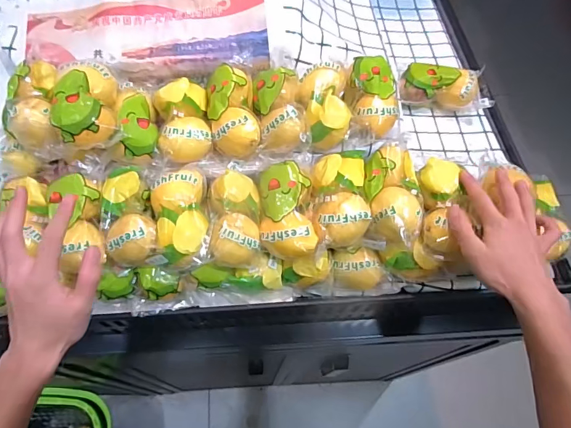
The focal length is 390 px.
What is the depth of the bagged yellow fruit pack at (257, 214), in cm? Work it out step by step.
Opposite edges: (211, 237), (318, 237)
Physical size ~ 14.0 cm
Size in the image = 318 - 211 = 107 px
Distance from the camera = focal length * physical size / size in the image = 390 * 14.0 / 107 = 51.0 cm
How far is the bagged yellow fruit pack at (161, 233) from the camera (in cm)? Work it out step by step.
Opposite edges: (107, 230), (208, 230)
Physical size ~ 13.0 cm
Size in the image = 208 - 107 = 101 px
Distance from the camera = focal length * physical size / size in the image = 390 * 13.0 / 101 = 50.2 cm
